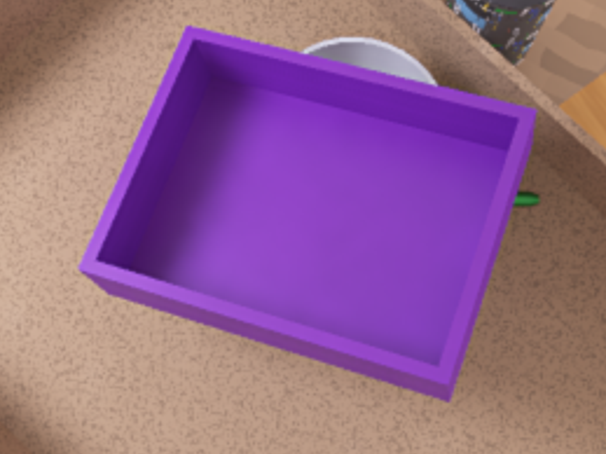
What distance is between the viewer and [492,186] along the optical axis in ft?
1.795

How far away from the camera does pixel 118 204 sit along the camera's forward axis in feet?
1.756

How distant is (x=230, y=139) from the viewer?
0.590 meters

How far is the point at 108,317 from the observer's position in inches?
24.70

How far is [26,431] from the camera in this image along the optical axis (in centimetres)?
61.5

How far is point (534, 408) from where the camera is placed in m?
0.604

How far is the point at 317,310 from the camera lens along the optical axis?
53.7cm

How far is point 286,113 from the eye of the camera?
590 millimetres
